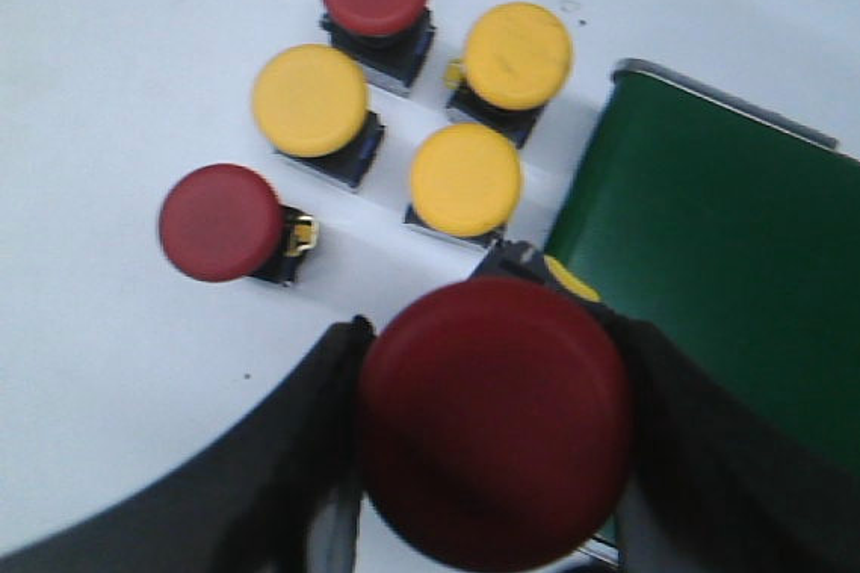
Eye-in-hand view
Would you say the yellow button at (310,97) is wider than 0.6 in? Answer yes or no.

yes

